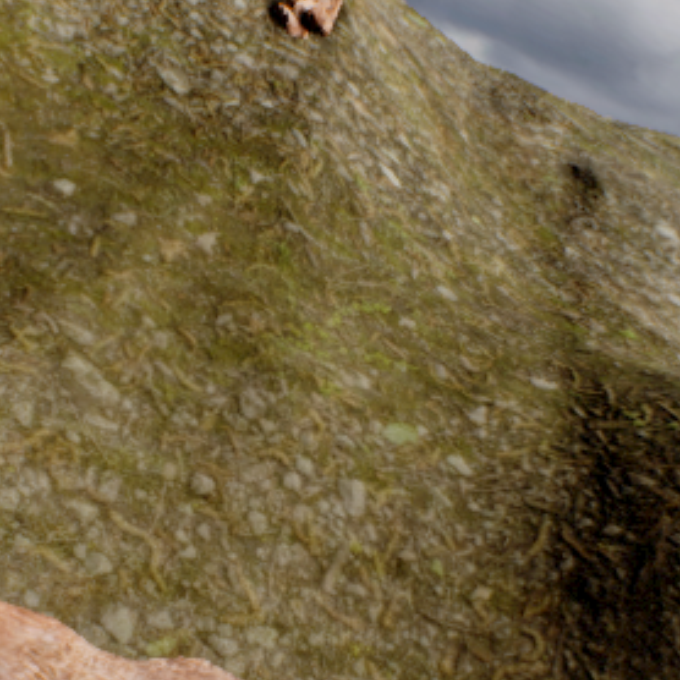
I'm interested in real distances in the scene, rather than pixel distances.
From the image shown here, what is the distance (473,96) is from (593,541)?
46139 millimetres

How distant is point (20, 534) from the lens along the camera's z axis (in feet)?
63.2

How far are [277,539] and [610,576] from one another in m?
10.7

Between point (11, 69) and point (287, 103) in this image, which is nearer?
point (11, 69)

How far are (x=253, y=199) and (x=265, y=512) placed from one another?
15848 millimetres

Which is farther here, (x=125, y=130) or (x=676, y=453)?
(x=125, y=130)

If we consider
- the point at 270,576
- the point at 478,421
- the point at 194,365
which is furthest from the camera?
the point at 478,421

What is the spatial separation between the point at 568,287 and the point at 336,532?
84.8 feet

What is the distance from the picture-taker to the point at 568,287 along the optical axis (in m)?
44.8

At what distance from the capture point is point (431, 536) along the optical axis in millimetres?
25256

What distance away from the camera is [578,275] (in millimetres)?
46304

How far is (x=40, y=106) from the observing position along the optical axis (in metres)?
33.4

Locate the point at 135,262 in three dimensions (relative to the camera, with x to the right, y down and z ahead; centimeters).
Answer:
(-753, -271, 2858)

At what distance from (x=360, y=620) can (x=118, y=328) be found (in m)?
12.3

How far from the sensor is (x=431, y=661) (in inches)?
870

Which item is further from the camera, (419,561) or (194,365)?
(194,365)

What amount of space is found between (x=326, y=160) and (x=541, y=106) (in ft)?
118

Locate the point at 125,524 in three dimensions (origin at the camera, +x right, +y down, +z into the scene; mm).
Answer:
(-5995, 5189, 21038)

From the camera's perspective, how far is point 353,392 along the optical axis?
2857 centimetres

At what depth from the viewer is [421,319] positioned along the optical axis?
113 feet

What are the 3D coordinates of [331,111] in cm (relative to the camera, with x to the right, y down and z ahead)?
(-60, -1170, 4239)

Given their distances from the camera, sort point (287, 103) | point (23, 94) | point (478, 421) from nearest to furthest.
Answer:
point (478, 421) → point (23, 94) → point (287, 103)

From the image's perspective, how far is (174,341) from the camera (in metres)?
26.7
